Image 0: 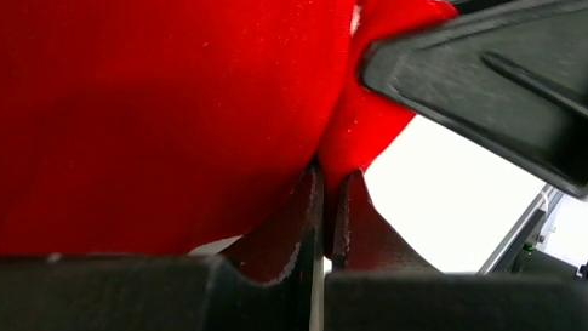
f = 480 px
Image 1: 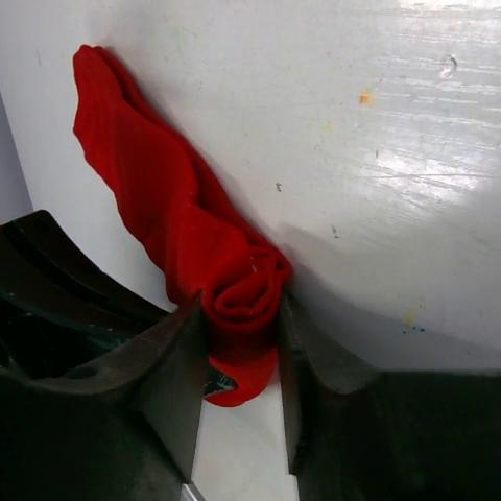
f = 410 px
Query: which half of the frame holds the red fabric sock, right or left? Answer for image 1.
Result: Left
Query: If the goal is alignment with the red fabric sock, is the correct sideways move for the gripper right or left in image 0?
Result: Left
